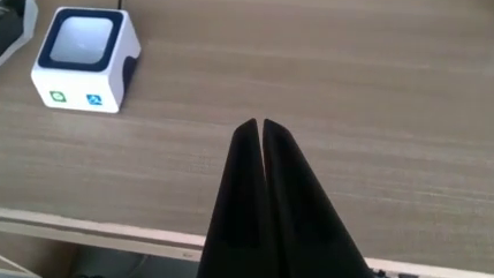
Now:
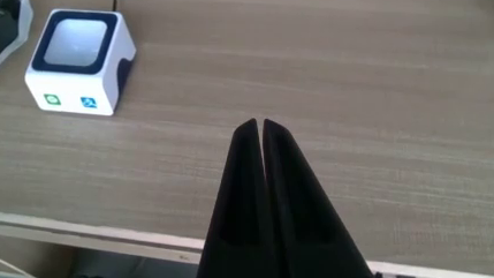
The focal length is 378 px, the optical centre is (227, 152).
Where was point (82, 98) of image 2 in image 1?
[88, 95]
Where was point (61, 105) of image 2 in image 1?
[67, 102]
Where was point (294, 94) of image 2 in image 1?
[298, 93]
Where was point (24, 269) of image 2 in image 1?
[26, 266]
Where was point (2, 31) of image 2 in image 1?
[8, 28]
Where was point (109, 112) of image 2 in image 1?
[115, 109]
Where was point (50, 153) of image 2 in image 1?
[55, 150]
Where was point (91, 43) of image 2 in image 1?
[97, 41]
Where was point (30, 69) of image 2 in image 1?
[36, 67]
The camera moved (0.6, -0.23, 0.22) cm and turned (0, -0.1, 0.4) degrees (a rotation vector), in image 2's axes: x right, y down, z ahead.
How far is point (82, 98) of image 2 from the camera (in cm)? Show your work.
Match in image 1: (88, 95)
Lens distortion: small
Corrected for the turn = (88, 95) rotated by (0, 0.1, -0.4) degrees = (88, 96)
Disparity in x = 88 − 82 = 6 px, too small to triangulate
Depth ≈ 44.0 cm
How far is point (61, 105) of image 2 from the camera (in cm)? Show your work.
Match in image 1: (67, 102)
Lens distortion: small
Corrected for the turn = (67, 102) rotated by (0, 0.1, -0.4) degrees = (67, 103)
Disparity in x = 67 − 61 = 6 px, too small to triangulate
Depth ≈ 45.3 cm
